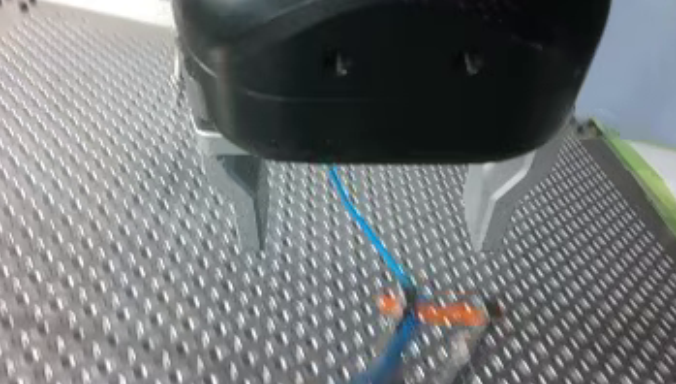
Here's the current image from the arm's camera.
As far as I can tell, the orange clip at (434, 311) is 441 mm from the camera.
Of the spot at (4, 119) and the spot at (291, 297), the more remote from the camera is the spot at (4, 119).
distance from the orange clip at (434, 311) to the spot at (155, 225) is roughly 220 mm
